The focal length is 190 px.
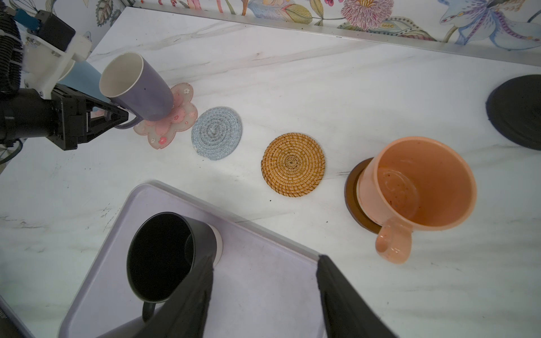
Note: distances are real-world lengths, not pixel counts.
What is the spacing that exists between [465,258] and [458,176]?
0.425 feet

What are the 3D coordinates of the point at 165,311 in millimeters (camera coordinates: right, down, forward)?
(-32, 46, 62)

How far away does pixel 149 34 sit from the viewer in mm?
527

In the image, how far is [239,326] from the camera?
26.8 cm

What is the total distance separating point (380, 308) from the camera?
246mm

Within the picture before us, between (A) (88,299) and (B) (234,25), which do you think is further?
(B) (234,25)

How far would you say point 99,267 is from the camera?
0.34m

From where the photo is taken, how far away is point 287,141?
1.114 feet

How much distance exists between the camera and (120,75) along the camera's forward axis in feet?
1.14

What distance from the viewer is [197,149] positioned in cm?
37.1

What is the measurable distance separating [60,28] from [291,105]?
334 mm

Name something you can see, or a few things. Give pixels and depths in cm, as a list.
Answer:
- dark brown coaster (352, 201): 28.2 cm
- pink flower coaster (172, 124): 40.8 cm
- purple-grey cup (137, 87): 31.0 cm
- peach cup (418, 187): 25.5 cm

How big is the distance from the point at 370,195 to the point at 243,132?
24.0cm

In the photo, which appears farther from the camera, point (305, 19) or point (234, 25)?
point (234, 25)

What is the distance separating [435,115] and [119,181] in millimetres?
594

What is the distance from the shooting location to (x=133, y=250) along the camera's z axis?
22.6 centimetres

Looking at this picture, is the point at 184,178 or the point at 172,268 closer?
the point at 172,268

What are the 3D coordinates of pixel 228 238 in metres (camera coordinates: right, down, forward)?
(-0.057, 0.117, 0.308)
